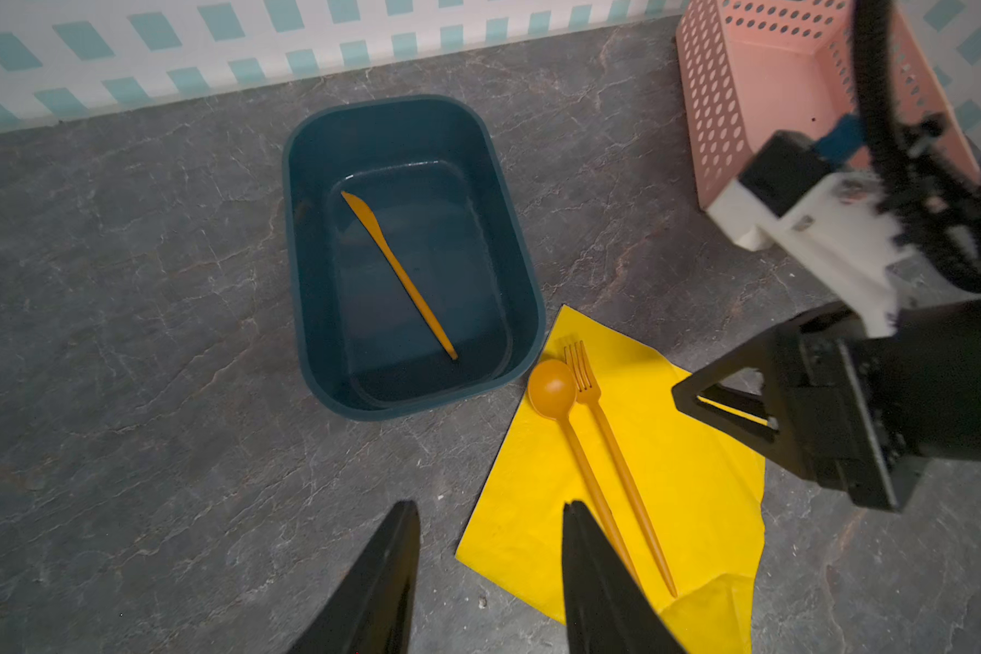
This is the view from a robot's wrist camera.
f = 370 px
How do I reposition the tool tip sideways and up or down so it's aimed at the dark blue tub at (406, 152) (inches)?
Answer:
2.9 left / 2.3 up
Give the along-axis distance from the fingertip plane to the dark blue tub at (406, 152). (Unit: inches) Leave out the unit.
Answer:
12.5
